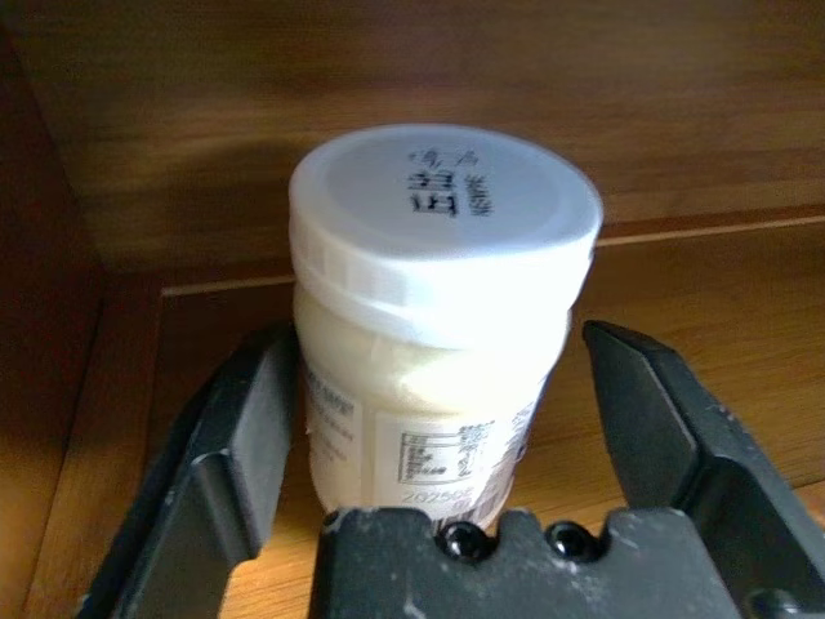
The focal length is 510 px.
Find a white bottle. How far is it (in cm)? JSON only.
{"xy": [442, 239], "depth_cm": 7.4}
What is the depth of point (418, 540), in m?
0.059
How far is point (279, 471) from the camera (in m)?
0.090
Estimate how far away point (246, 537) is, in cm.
7.7
